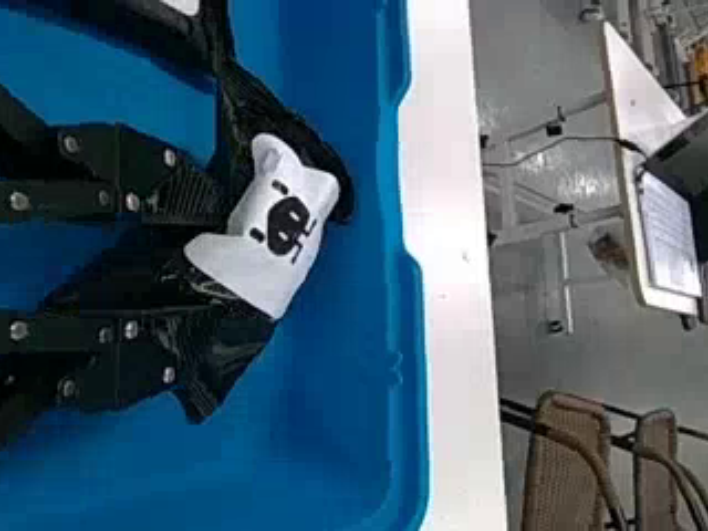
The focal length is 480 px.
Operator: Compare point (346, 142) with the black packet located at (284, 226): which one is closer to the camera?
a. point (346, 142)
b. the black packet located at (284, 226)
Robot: b. the black packet located at (284, 226)
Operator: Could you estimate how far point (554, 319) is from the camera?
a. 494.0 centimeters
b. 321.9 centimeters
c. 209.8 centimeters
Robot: c. 209.8 centimeters
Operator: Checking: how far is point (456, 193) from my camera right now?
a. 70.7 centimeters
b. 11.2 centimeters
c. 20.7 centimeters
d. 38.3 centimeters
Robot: d. 38.3 centimeters
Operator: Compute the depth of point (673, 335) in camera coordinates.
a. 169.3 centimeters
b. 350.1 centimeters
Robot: b. 350.1 centimeters
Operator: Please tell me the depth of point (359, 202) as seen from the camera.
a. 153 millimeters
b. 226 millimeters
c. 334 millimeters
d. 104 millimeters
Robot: b. 226 millimeters
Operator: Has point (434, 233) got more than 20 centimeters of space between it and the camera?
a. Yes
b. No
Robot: a. Yes
